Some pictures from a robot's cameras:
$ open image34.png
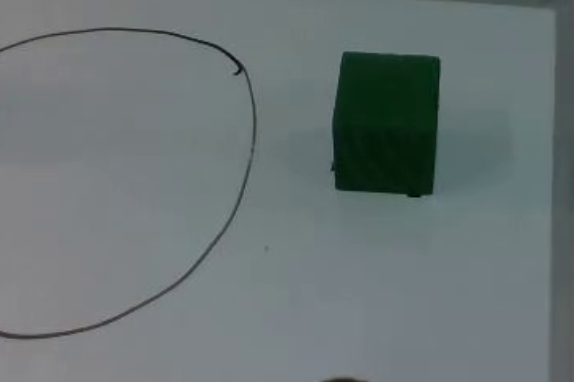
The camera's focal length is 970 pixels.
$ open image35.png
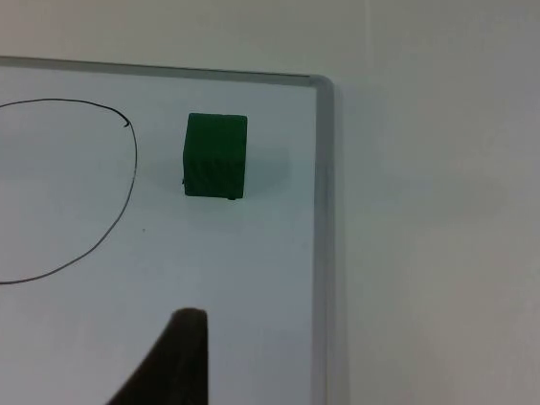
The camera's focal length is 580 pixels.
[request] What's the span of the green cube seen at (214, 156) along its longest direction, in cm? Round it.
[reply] 7 centimetres
